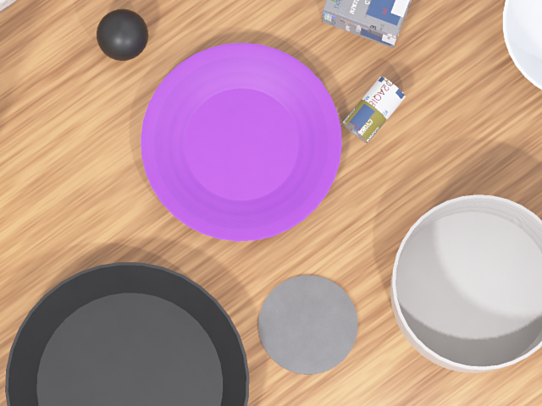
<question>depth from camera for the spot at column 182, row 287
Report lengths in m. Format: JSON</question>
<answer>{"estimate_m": 2.35}</answer>
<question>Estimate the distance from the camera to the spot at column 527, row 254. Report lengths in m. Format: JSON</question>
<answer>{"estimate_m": 2.39}</answer>
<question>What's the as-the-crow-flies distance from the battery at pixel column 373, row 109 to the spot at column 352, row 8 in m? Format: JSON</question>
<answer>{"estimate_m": 0.10}</answer>
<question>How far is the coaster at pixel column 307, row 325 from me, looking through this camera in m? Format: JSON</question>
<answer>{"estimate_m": 2.38}</answer>
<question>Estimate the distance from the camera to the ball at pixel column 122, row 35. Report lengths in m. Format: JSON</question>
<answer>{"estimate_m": 2.37}</answer>
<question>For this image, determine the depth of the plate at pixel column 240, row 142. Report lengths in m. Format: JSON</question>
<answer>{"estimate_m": 2.40}</answer>
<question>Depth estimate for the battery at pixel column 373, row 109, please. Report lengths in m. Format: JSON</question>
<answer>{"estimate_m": 2.38}</answer>
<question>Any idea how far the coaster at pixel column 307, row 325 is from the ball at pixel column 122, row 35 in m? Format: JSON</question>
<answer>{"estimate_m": 0.34}</answer>
